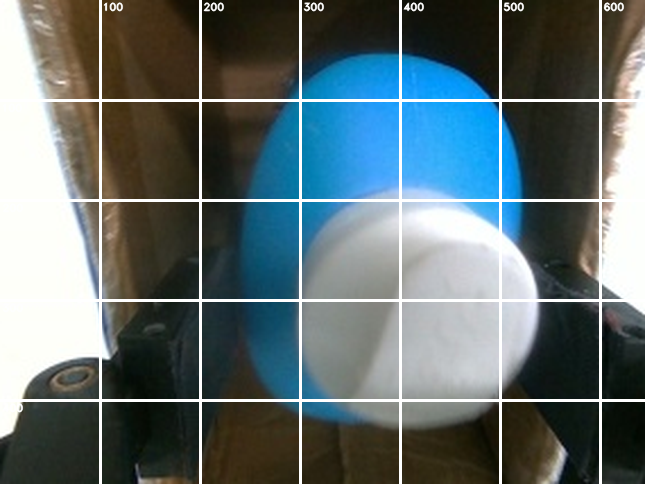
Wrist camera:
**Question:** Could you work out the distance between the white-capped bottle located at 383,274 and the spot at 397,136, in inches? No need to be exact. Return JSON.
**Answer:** {"estimate_in": 1}

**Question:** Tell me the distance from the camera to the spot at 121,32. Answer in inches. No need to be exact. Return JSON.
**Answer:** {"estimate_in": 4}

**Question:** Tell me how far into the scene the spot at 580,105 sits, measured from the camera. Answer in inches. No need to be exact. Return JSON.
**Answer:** {"estimate_in": 4}

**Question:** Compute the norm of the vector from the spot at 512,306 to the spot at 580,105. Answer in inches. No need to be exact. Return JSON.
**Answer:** {"estimate_in": 2}

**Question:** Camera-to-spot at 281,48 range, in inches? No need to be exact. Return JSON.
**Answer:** {"estimate_in": 9}

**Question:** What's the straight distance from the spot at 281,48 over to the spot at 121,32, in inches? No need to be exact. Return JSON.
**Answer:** {"estimate_in": 6}

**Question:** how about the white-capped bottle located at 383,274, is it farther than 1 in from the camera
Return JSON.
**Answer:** {"estimate": true}

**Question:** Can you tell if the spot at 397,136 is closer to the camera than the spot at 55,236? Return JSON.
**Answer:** {"estimate": true}

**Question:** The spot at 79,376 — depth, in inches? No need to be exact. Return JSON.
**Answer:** {"estimate_in": 3}

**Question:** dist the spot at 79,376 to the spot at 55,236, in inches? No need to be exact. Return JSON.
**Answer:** {"estimate_in": 9}

